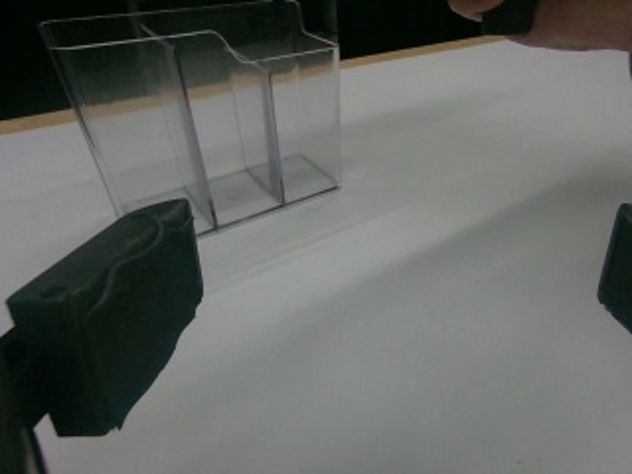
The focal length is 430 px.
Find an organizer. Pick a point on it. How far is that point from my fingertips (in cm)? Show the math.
Where the fingertips would meet: at (407, 244), depth ≈ 11.2 cm
Organizer: at (202, 85), depth ≈ 20.0 cm
Ahead = object depth − fingertip depth = 20.0 − 11.2 = 8.8 cm
Right of the fingertips ≈ -8.8 cm
Down from the fingertips ≈ -7.3 cm
Straight-line distance = √(ahead² + right² + down²) = √(8.8² + (-8.8)² + (-7.3)²) = 14.4 cm
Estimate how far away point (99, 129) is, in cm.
18.6
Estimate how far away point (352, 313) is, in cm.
19.2
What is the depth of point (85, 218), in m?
0.250
